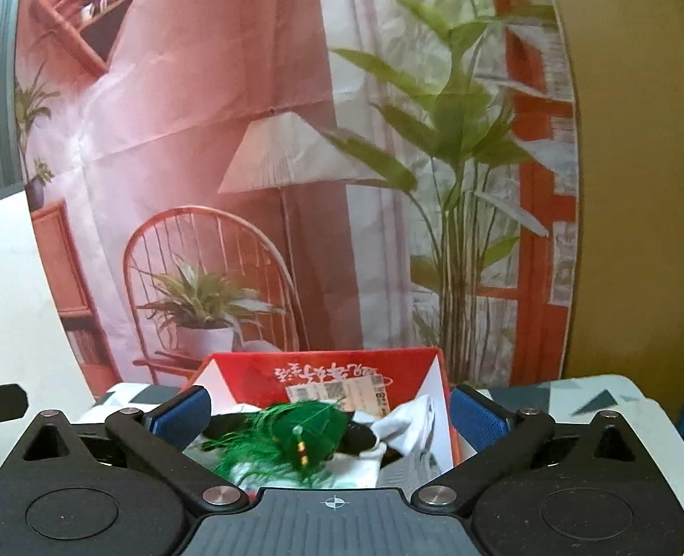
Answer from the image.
(1) i need the depth for the green tassel located at (294, 430)
In metres, please. No need to be exact.
Solution: Around 0.32 m
(2) Please identify which of pixel (378, 41) and pixel (29, 195) is nearest the camera.
Solution: Pixel (378, 41)
(3) Please give distance of pixel (342, 382) from the green tassel located at (294, 430). In metres, please. No need to be exact.
Solution: Around 0.16 m
(4) closer to camera: pixel (342, 382) or pixel (533, 449)?
Solution: Pixel (533, 449)
(5) distance from camera to pixel (524, 418)? In metres, please. No need to be exact.
Solution: Around 0.08 m
(6) Pixel (294, 139) — depth? In metres, please. No need to be exact.
Solution: Around 0.58 m
